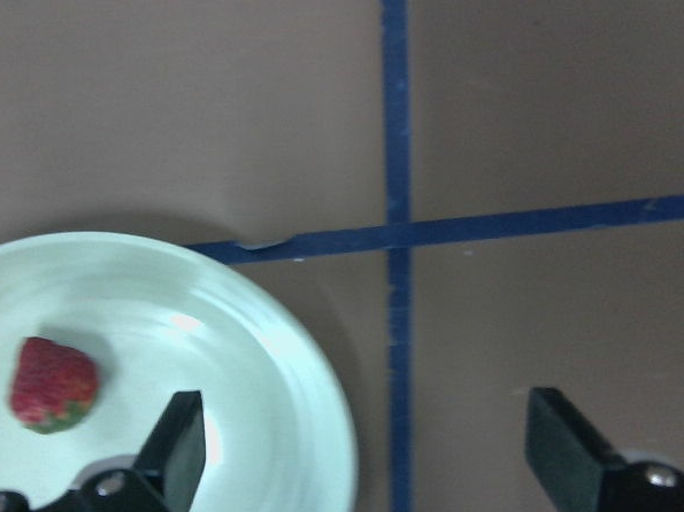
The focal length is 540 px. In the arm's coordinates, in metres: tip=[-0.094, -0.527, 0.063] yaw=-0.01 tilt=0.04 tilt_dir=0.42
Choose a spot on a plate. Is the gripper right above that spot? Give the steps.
Plate: pixel (169, 322)
Where the gripper would land: (352, 341)
Offset right in the image ≈ -0.071 m
Offset up in the image ≈ 0.011 m
Image right, in the arm's axes = (cos(yaw), sin(yaw)) = (cos(-0.01), sin(-0.01)) = (1.000, -0.010)
Image up, in the arm's axes = (-sin(yaw), cos(yaw)) = (0.010, 1.000)
Move = offset right · image right + offset up · image up = -0.071 · (1.000, -0.010) + 0.011 · (0.010, 1.000) = (-0.071, 0.012) m
Goal = tip + move = (-0.094, -0.527) + (-0.071, 0.012) = (-0.165, -0.515) m
Length of the move = √((-0.071)² + 0.012²) = 0.072 m
Lined up (within 0.02 m)? 0.072 ≥ 0.02, so no
